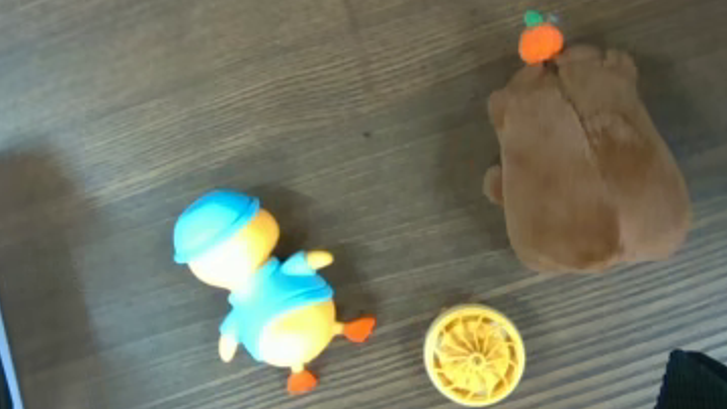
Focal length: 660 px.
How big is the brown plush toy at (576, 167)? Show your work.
Real size ~ 11.8 cm
Endpoints: (522, 43), (617, 262)
Size in the image = sqrt((617 - 522)**2 + (262 - 43)**2) = 239 px
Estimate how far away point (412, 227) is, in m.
0.374
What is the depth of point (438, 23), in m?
0.386
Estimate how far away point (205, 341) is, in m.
0.379
